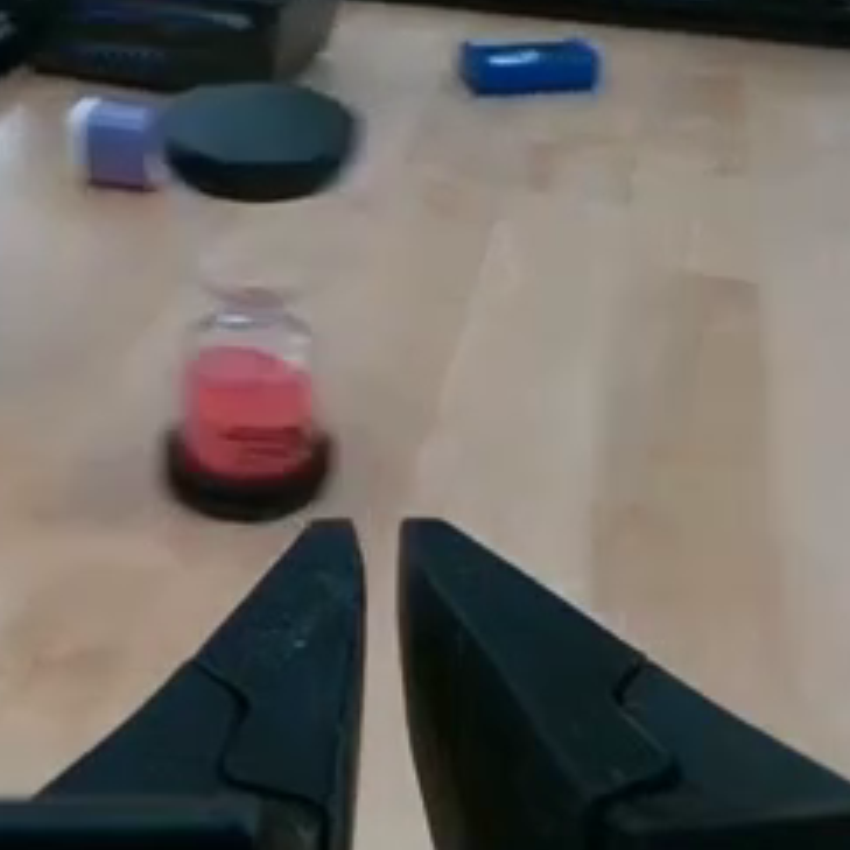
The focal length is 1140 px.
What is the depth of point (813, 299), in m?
0.377
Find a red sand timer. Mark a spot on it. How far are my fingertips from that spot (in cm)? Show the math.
Where the fingertips would meet: at (369, 556), depth: about 11.0 cm
Red sand timer: at (260, 138), depth: about 24.0 cm
Forward = object depth - fingertip depth = 24.0 - 11.0 = 13.0 cm
Right of the fingertips: about -1.1 cm
Down from the fingertips: about -6.6 cm
Straight-line distance = sqrt(forward^2 + right^2 + down^2) = sqrt(13.0^2 + (-1.1)^2 + (-6.6)^2) = 14.6 cm
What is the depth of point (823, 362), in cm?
34.6
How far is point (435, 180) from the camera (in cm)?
45.3
